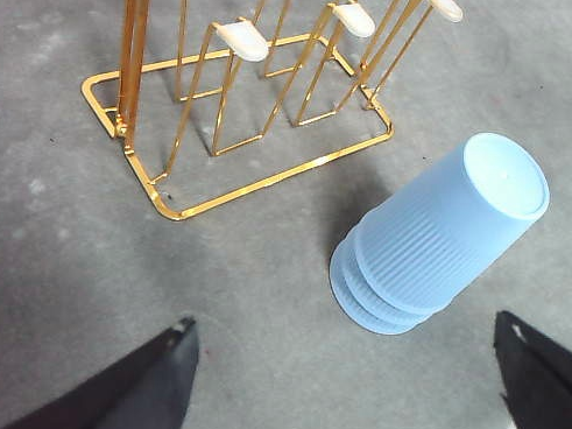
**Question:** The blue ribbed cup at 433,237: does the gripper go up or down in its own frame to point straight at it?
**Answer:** Down.

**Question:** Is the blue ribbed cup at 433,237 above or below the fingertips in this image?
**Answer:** Above.

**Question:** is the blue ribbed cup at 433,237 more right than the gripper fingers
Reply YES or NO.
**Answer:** YES.

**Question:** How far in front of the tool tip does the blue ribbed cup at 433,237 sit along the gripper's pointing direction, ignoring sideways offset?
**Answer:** 0.166 metres.

